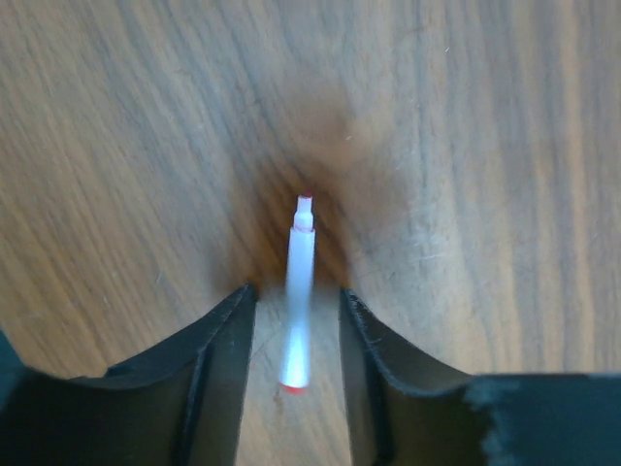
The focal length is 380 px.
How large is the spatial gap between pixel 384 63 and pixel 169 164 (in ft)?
0.274

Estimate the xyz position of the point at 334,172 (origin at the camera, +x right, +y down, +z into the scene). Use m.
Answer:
(0.006, -0.023, 0.137)

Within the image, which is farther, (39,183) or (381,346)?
(39,183)

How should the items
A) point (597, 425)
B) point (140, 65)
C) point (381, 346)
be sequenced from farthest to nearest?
point (140, 65) → point (381, 346) → point (597, 425)

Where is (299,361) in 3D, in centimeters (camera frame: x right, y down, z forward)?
(-0.7, 5.2, 15.6)

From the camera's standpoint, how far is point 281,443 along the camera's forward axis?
0.176m

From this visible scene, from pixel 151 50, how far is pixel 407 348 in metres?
0.123

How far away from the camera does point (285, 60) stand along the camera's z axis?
0.413 ft

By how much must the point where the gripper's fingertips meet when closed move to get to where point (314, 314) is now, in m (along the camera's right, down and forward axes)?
(0.007, 0.007, 0.006)

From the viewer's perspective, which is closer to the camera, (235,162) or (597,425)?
(597,425)

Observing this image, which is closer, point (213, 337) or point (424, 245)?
point (213, 337)

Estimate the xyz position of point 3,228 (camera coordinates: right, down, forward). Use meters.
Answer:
(-0.122, -0.003, 0.146)

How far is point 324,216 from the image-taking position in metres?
0.142

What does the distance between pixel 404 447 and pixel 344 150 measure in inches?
3.94

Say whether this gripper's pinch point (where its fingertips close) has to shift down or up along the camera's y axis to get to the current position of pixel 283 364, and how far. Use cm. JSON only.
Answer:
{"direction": "down", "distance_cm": 3.0}

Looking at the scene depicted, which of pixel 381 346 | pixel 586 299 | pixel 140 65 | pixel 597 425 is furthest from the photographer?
pixel 586 299

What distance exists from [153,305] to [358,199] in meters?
0.094

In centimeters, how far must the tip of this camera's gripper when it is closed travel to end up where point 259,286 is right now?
1.6

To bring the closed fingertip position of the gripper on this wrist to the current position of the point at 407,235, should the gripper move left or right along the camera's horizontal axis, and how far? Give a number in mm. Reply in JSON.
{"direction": "right", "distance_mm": 43}

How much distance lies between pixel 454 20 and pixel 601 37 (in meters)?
0.048

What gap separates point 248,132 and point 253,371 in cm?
10.0

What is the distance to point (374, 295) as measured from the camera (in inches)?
5.97

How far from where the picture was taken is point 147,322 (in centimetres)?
15.7

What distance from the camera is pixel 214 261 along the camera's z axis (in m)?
0.148

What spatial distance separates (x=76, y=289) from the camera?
15.3 centimetres

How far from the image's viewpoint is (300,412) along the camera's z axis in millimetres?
170

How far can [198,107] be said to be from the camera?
5.15 inches
